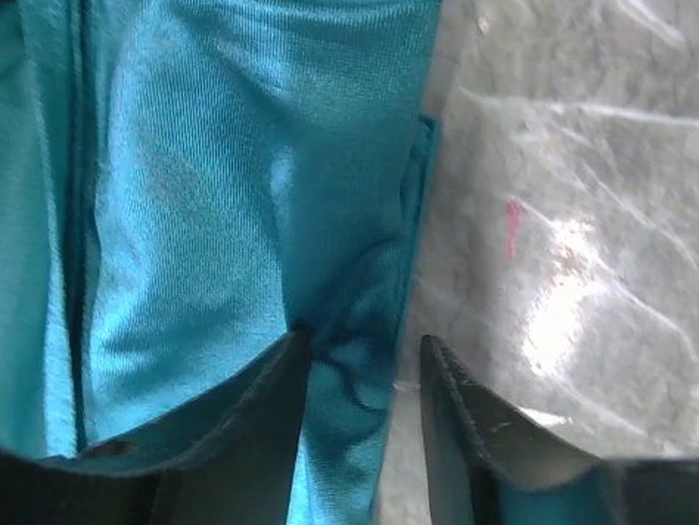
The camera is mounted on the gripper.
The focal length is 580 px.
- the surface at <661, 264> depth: 13.6 cm
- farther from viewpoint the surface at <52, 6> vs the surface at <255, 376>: the surface at <52, 6>
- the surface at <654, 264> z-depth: 13.6 cm
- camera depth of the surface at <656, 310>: 13.9 cm
